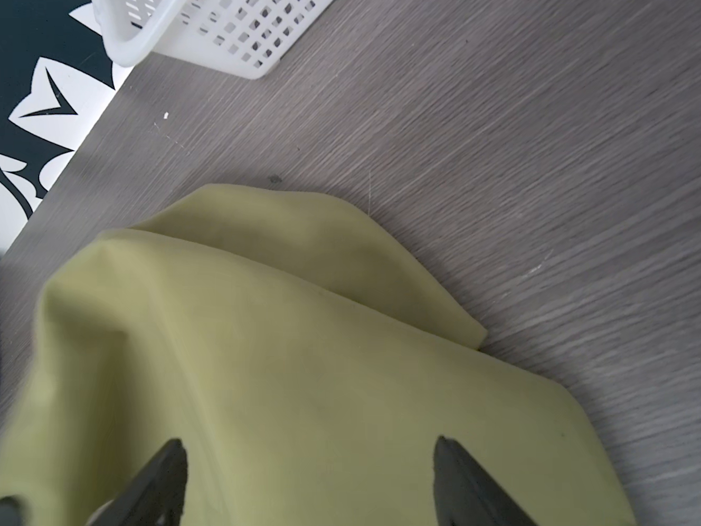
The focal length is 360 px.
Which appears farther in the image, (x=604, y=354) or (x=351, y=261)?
(x=351, y=261)

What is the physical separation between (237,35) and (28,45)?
32.8cm

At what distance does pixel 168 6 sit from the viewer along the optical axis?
167 millimetres

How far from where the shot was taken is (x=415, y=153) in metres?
0.21

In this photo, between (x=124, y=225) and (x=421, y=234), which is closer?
(x=421, y=234)

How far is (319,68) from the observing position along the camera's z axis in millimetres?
250

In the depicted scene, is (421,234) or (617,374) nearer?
(617,374)

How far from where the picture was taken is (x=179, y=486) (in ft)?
0.28

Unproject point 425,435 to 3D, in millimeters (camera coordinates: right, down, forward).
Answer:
(30, 67, 153)

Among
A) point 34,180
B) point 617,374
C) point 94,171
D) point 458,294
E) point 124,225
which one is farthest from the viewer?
point 34,180

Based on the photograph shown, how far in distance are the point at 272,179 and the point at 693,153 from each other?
0.731ft

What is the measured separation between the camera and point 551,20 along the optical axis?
0.18 m

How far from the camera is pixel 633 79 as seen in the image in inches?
6.55

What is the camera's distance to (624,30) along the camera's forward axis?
0.17 metres

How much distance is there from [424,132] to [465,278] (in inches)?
3.23

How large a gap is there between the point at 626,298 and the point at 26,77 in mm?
584

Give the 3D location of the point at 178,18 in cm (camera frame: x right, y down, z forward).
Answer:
(-9.5, -12.6, 18.2)

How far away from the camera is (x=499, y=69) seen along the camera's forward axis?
19.3 centimetres

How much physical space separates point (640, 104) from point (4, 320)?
782 mm

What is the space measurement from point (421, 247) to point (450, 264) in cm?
1.8

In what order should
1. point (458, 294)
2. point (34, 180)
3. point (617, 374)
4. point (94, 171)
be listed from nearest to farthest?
point (617, 374) → point (458, 294) → point (94, 171) → point (34, 180)

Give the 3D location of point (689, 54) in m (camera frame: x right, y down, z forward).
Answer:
(0.136, -0.080, 0.159)

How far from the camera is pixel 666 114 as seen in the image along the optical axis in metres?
0.16
